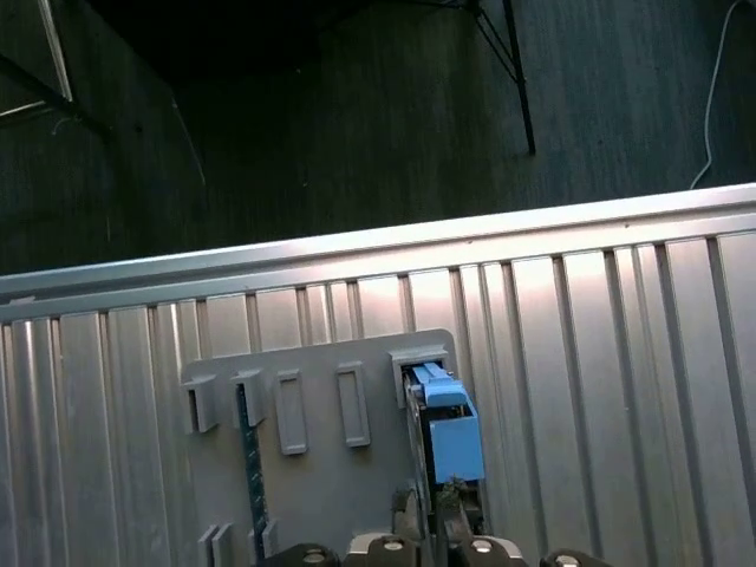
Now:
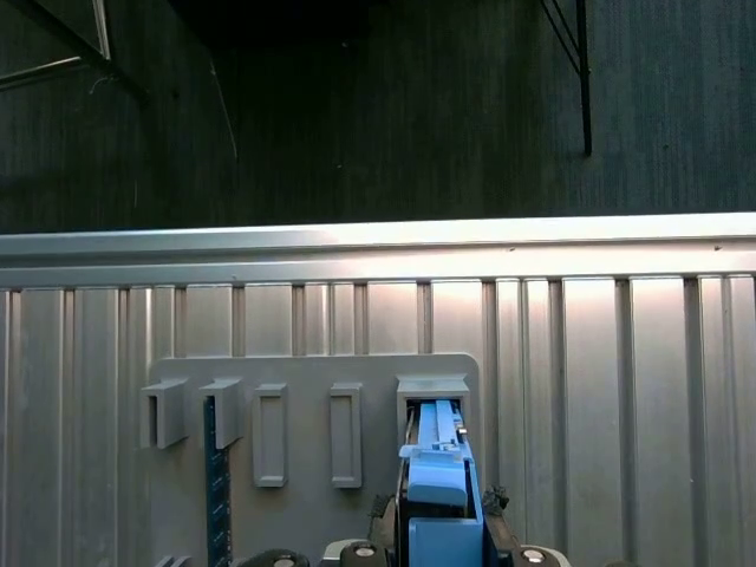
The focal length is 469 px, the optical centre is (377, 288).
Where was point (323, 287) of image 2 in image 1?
[321, 287]
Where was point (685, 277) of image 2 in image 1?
[605, 250]
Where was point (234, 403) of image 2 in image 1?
[258, 389]
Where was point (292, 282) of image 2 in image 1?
[295, 286]
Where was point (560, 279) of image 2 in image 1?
[510, 261]
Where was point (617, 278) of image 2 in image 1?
[553, 256]
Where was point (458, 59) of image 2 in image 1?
[406, 76]
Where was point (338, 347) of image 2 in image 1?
[338, 335]
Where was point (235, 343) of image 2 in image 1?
[252, 341]
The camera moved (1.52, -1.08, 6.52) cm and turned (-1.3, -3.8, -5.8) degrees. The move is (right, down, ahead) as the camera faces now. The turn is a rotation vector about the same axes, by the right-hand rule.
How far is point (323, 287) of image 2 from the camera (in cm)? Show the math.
In image 1: (321, 287)
Lens distortion: small
With the camera's turn undone = (321, 287) rotated by (1.3, 3.8, 5.8) degrees = (353, 272)
Parallax in x = 353 - 323 = 30 px
Pixels from centre = 353 - 377 = -24 px
Depth = (focal length * move right - pixels from centre * move ahead) / parallax = (469 * 1.52 - (-24) * 6.52) / 30 = (712.88 - (-156.48)) / 30 = 869.36 / 30 = 29.0 cm
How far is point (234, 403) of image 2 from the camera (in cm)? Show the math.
In image 1: (258, 389)
Lens distortion: small
With the camera's turn undone = (258, 389) rotated by (1.3, 3.8, 5.8) degrees = (282, 366)
Parallax in x = 282 - 234 = 48 px
Pixels from centre = 282 - 377 = -95 px
Depth = (focal length * move right - pixels from centre * move ahead) / parallax = (469 * 1.52 - (-95) * 6.52) / 48 = (712.88 - (-619.4)) / 48 = 1332.28 / 48 = 27.8 cm
